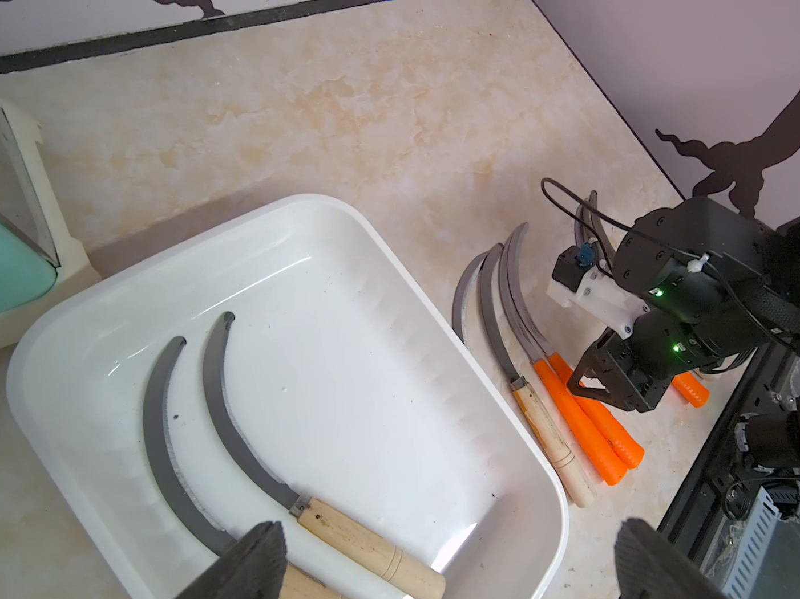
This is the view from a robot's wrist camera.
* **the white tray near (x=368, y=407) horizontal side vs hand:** left
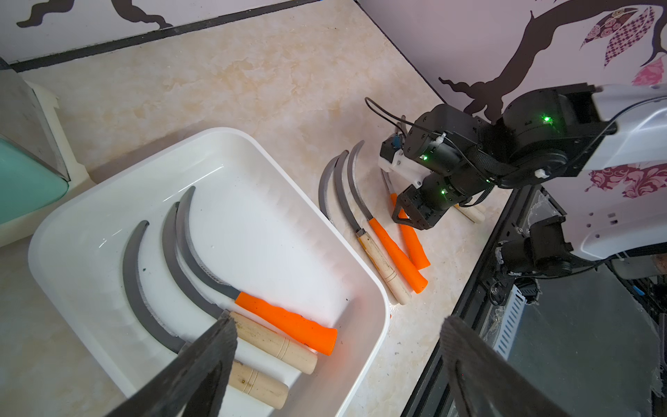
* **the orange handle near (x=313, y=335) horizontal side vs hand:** left
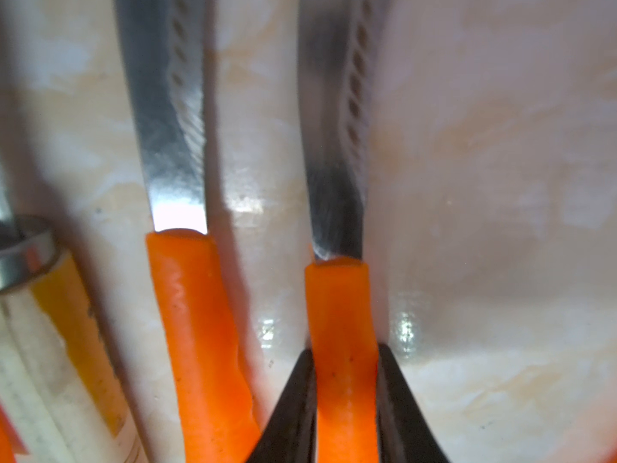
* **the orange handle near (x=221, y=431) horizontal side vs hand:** left
